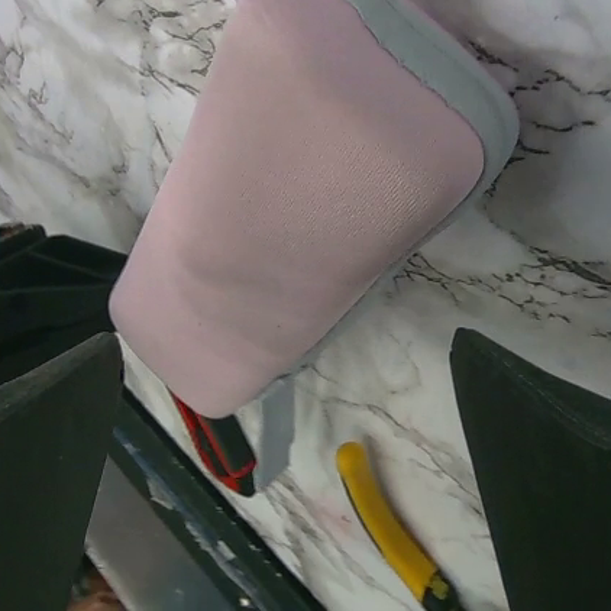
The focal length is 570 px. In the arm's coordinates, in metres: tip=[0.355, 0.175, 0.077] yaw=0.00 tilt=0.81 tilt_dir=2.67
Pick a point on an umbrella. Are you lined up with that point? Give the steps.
Umbrella: pixel (306, 191)
Spot straight below the gripper: (318, 320)
Error right in the picture: about -0.001 m
Error up in the picture: about 0.040 m
Picture right, in the arm's axes = (cos(yaw), sin(yaw)) = (cos(0.00), sin(0.00)) = (1.000, 0.000)
Picture up, in the arm's axes = (-sin(yaw), cos(yaw)) = (0.000, 1.000)
Move = error right * picture right + error up * picture up = -0.001 * (1.000, 0.000) + 0.040 * (0.000, 1.000) = (-0.001, 0.040) m
New position = tip + move = (0.355, 0.175) + (-0.001, 0.040) = (0.354, 0.215) m
Length of the move = sqrt((-0.001)^2 + 0.040^2) = 0.040 m
Lined up (within 0.02 m)? 0.040 >= 0.02, so no
